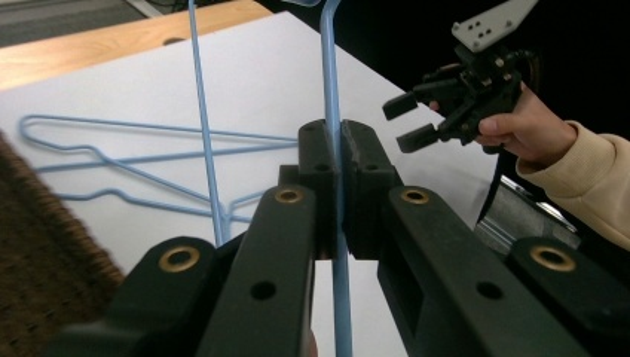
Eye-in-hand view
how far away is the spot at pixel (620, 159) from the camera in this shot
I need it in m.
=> Its depth is about 0.335 m.
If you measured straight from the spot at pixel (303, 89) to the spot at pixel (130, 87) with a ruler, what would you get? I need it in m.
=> Looks like 0.239 m.
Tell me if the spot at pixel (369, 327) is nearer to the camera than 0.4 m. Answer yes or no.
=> yes
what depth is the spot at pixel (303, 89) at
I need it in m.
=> Roughly 0.506 m from the viewpoint.
